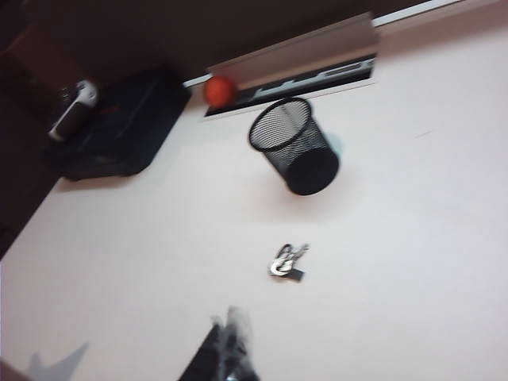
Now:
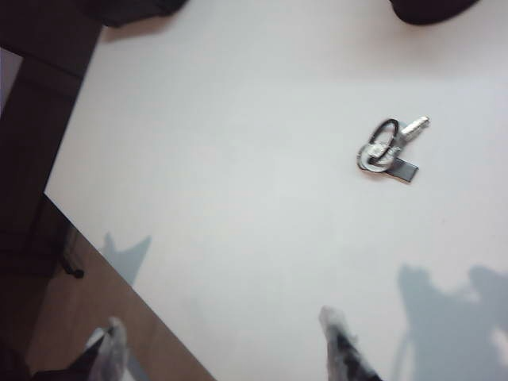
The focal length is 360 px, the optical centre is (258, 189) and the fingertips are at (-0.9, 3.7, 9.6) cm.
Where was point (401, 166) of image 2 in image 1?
[295, 272]
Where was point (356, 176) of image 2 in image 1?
[267, 280]
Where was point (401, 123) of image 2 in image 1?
[293, 247]
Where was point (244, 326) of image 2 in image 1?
out of view
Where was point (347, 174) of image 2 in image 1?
[261, 279]
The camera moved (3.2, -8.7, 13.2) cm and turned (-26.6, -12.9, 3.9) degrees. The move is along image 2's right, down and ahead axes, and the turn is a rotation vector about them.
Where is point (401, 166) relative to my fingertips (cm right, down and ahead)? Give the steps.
Same point in image 1: (295, 272)
Lens distortion: small
Without the rotation = (295, 272) rotated by (26.6, 12.9, -3.9) degrees = (382, 95)
Disparity in y = 95 − 166 = -71 px
Pixels from centre = 95 − 189 = -94 px
Depth = (focal length × move down − pixels from centre × move ahead) / disparity = (360 × (-8.7) − (-94) × 13.2) / (-71) = (-3132 − (-1240.8)) / (-71) = -1891.2 / (-71) = 26.6 cm
Right of the camera = (x − centre x) × depth / focal length = (401 − 258) × 26.6 / 360 = 10.6 cm
Down from the camera = (y − centre y) × depth / focal length = (166 − 189) × 26.6 / 360 = -1.7 cm
From the fingertips = (right, down, depth) − fingertips = (10.6, -1.7, 26.6) − (-0.9, 3.7, 9.6) = (11.5, -5.4, 17.0) cm
Would the fingertips close on that exact spot? no
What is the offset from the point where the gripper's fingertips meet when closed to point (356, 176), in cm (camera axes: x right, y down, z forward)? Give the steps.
Same point in image 1: (267, 280)
Lens distortion: small
Without the rotation = (267, 280) rotated by (26.6, 12.9, -3.9) degrees = (352, 106)
Disparity in y = 106 − 176 = -70 px
Pixels from centre = 106 − 189 = -83 px
Depth = (focal length × move down − pixels from centre × move ahead) / disparity = (360 × (-8.7) − (-83) × 13.2) / (-70) = (-3132 − (-1095.6)) / (-70) = -2036.4 / (-70) = 29.1 cm
Right of the camera = (x − centre x) × depth / focal length = (356 − 258) × 29.1 / 360 = 7.9 cm
Down from the camera = (y − centre y) × depth / focal length = (176 − 189) × 29.1 / 360 = -1.1 cm
From the fingertips = (right, down, depth) − fingertips = (7.9, -1.1, 29.1) − (-0.9, 3.7, 9.6) = (8.8, -4.8, 19.5) cm
Would the fingertips close on that exact spot? no
